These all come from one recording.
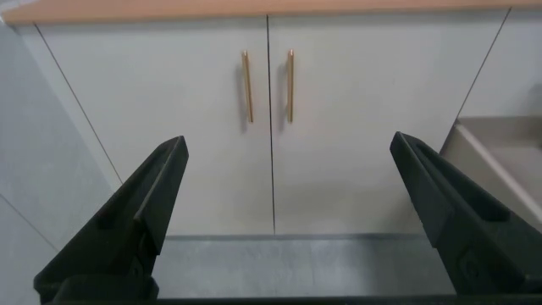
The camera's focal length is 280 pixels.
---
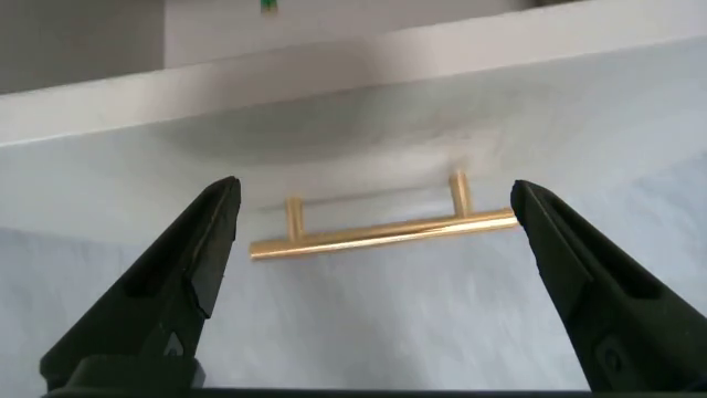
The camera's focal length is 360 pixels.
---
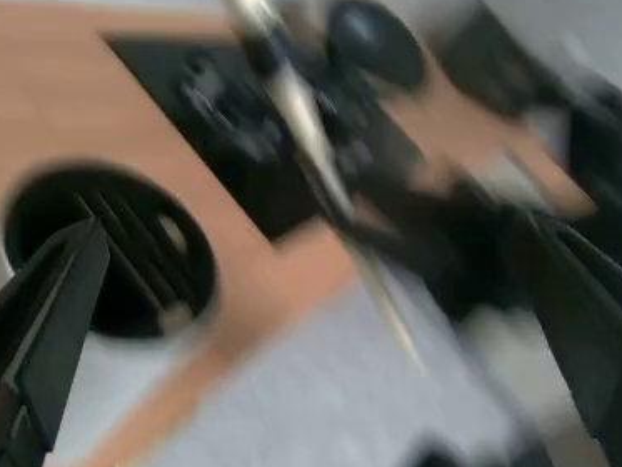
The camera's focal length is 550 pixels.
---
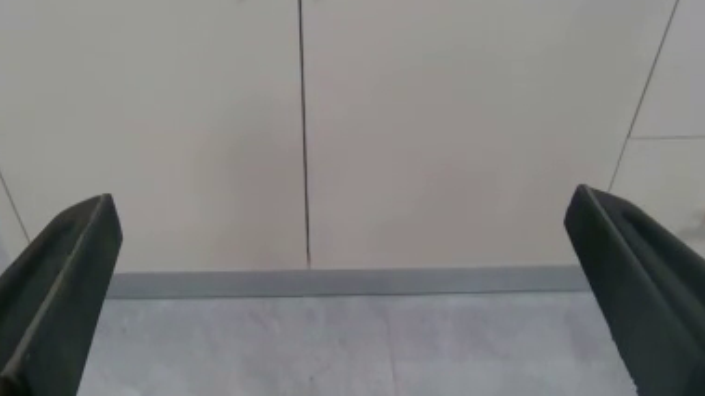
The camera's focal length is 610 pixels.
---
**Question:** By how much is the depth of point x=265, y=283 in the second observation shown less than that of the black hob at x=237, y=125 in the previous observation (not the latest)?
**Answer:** 22.0 inches

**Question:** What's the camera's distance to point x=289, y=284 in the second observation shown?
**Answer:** approximately 12.2 inches

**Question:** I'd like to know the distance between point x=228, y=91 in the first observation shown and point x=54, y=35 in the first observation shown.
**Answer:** approximately 12.1 inches

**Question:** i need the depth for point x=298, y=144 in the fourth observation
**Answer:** approximately 30.3 inches

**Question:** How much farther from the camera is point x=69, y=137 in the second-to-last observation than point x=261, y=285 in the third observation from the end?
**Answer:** 11.6 inches

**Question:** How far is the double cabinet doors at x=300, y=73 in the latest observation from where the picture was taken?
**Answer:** approximately 28.0 inches

